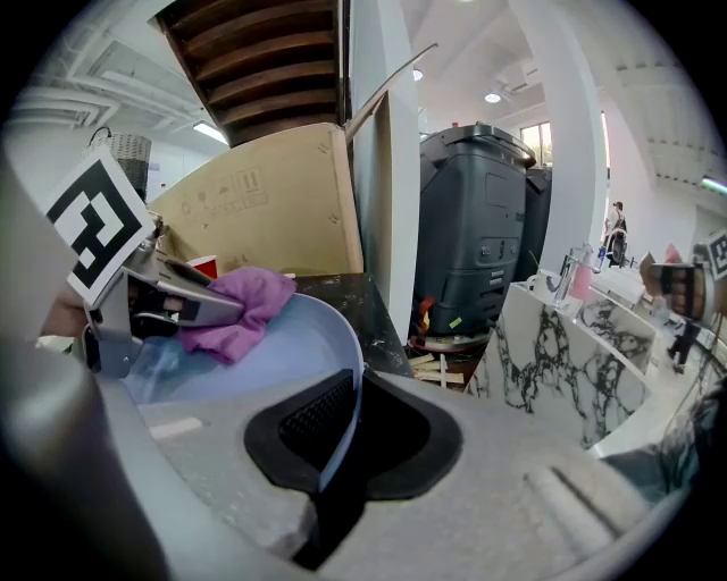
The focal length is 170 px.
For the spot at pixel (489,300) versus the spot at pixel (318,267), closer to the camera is the spot at pixel (318,267).
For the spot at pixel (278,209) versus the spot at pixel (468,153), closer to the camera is the spot at pixel (278,209).
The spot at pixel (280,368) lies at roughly 5.9 in from the camera.
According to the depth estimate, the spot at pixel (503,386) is 16.5 in from the camera.
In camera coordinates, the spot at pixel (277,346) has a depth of 6.4 in.
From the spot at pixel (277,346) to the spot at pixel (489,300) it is 36.0 in.
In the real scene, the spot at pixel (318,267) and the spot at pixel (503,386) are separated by 26.5 in, point to point.
